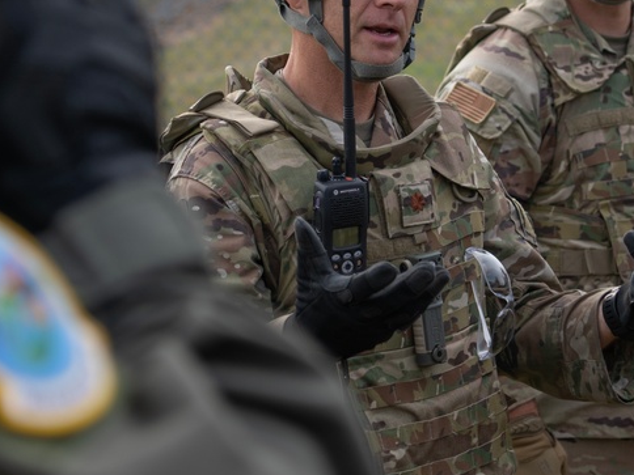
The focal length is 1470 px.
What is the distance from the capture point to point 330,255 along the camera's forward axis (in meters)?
3.02

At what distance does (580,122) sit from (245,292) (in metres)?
1.69

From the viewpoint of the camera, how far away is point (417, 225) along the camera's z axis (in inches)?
127

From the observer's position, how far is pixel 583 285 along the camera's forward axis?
432 centimetres

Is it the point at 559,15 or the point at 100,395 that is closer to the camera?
the point at 100,395

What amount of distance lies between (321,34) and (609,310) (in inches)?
36.7

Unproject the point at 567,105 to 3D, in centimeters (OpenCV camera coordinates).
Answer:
(75, -40, 436)

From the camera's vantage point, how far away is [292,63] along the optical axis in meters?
3.45

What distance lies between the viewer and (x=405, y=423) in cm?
319

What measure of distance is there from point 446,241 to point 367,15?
0.55m

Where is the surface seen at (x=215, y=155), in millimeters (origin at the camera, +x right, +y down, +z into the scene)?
(-216, -176, 3145)

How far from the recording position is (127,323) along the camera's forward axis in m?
1.29

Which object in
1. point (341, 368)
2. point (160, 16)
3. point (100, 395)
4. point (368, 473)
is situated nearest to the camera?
point (100, 395)

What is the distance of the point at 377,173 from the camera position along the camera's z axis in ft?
10.6

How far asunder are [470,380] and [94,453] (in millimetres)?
2247

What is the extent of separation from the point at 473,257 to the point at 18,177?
208 cm

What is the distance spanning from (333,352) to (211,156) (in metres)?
0.53

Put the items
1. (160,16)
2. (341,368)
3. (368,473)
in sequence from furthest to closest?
(160,16), (341,368), (368,473)

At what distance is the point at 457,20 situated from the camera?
13340 mm

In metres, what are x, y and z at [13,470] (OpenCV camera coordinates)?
(-0.22, 0.17, 1.09)

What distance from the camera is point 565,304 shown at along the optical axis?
3487 mm

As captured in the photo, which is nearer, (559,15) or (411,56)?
(411,56)

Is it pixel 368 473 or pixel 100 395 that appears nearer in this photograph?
pixel 100 395
